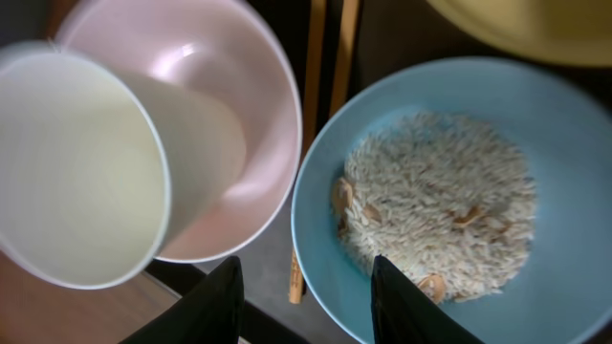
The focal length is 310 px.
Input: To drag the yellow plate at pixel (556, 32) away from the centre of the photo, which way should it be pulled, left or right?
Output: right
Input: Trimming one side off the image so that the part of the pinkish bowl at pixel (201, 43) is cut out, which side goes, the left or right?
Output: left
